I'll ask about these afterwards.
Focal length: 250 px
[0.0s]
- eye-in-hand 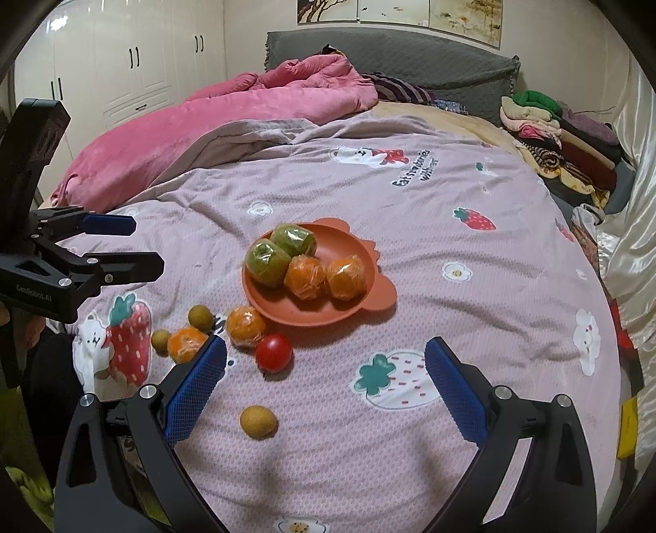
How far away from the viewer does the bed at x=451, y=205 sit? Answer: The camera is 14.1 inches from the bed at x=451, y=205.
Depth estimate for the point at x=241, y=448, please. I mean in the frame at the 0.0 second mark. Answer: The camera is 5.7 inches from the point at x=241, y=448.
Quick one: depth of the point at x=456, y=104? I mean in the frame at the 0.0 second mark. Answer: 51.7 inches.
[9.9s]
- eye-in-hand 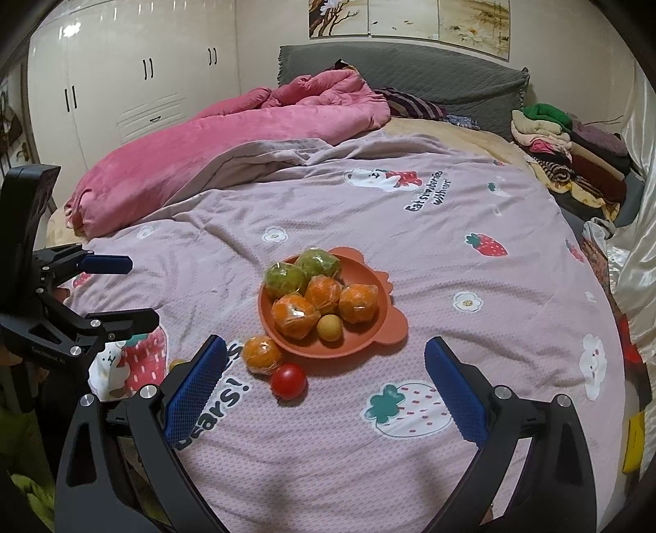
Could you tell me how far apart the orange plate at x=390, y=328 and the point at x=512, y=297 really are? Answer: Best guess: 7.0 inches.
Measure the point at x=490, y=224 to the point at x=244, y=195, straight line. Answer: Around 17.7 inches.
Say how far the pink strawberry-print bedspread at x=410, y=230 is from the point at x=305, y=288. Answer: 7.7 inches or so.
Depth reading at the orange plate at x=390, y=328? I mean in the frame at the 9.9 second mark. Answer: 8.7 inches.
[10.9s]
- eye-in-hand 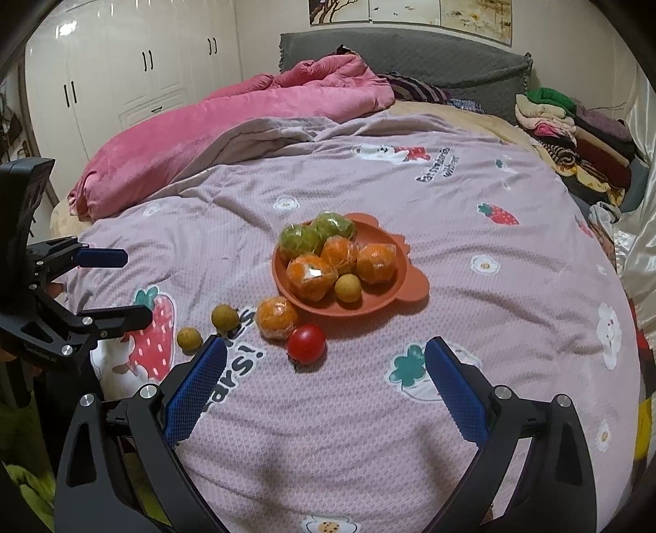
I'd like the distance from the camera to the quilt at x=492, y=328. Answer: 7.5 inches from the camera.
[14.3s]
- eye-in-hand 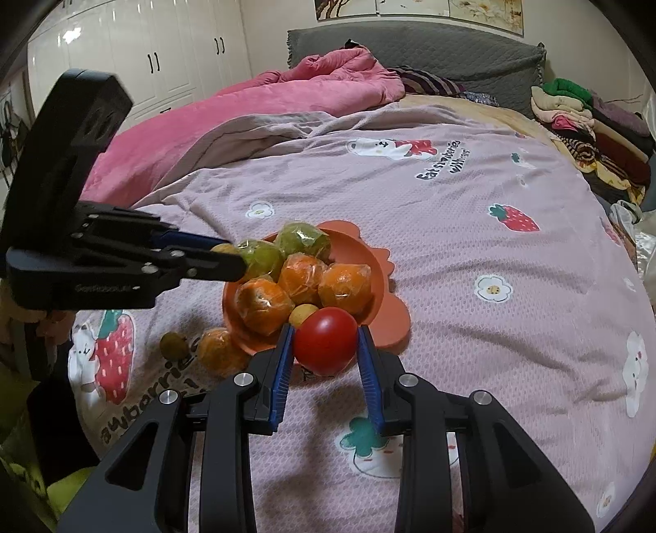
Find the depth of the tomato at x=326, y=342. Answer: Its depth is about 4.1 inches.
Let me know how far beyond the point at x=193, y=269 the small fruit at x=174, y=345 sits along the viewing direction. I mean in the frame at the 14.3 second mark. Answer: Estimated 2.0 inches.
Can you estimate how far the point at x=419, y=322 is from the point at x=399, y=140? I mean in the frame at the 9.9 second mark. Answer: Roughly 22.6 inches.
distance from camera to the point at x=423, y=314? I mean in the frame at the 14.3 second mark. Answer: That's 7.0 inches.
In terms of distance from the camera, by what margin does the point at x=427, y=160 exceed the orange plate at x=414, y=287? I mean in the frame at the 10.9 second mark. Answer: by 10.2 inches
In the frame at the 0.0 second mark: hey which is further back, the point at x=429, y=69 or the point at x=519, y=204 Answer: The point at x=429, y=69 is the more distant one.
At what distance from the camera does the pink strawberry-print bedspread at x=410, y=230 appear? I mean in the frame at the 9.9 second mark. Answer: Approximately 14.2 inches.
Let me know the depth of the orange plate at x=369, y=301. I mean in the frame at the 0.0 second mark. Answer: About 8.4 inches from the camera.
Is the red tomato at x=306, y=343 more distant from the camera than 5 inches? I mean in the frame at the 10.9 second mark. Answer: Yes.
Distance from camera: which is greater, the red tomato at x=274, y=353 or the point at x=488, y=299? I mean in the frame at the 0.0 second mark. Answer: The farther one is the point at x=488, y=299.
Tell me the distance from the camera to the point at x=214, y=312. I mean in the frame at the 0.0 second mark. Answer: 9.3 inches or so.
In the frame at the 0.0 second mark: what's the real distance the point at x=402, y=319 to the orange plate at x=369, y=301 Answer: roughly 1.4 inches
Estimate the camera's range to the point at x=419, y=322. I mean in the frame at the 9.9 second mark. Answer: I'd say 9.5 inches.
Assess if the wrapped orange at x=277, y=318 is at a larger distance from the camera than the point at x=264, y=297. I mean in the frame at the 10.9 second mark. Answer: No.
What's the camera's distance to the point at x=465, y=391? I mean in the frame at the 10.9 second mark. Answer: Estimated at 2.8 inches.
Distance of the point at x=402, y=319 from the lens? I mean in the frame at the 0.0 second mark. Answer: Roughly 8.5 inches from the viewpoint.
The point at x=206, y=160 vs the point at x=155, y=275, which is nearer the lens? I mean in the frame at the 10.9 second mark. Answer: That's the point at x=155, y=275.
